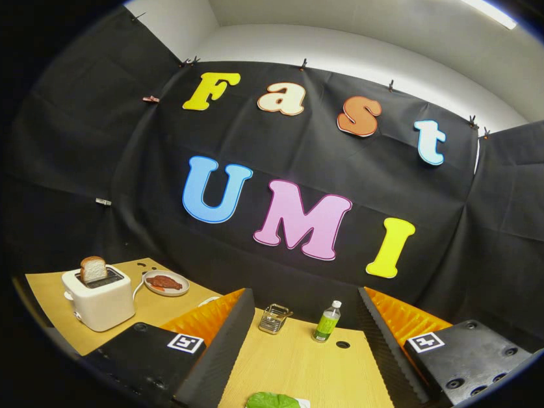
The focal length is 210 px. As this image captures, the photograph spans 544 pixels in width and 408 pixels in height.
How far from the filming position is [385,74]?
926 mm

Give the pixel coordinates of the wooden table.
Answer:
[304,366]

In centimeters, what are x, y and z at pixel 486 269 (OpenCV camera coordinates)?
(89.4, 33.6, 51.2)

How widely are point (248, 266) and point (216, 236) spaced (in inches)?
8.20

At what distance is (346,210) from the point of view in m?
0.832

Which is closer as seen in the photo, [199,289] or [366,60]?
[199,289]

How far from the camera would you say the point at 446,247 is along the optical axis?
71.9 cm

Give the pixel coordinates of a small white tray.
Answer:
(304,407)

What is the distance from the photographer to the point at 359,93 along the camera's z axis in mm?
891

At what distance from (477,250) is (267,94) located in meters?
1.360

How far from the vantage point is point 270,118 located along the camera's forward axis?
3.136 feet

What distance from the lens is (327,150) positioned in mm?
880

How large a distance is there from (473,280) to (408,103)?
107.0cm

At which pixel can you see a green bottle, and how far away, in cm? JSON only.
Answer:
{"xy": [327, 321], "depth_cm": 59.3}

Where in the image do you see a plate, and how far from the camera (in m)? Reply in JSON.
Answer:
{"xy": [166, 282], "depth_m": 0.777}

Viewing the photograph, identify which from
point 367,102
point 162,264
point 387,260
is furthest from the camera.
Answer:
point 162,264

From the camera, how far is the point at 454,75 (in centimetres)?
84.2

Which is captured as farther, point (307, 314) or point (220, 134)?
point (220, 134)

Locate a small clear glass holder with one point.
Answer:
(273, 318)

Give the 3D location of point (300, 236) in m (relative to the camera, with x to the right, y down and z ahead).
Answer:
(0.114, 0.154, 0.856)

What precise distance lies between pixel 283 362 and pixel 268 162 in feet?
2.880

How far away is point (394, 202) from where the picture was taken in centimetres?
79.7

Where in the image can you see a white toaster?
(99, 298)
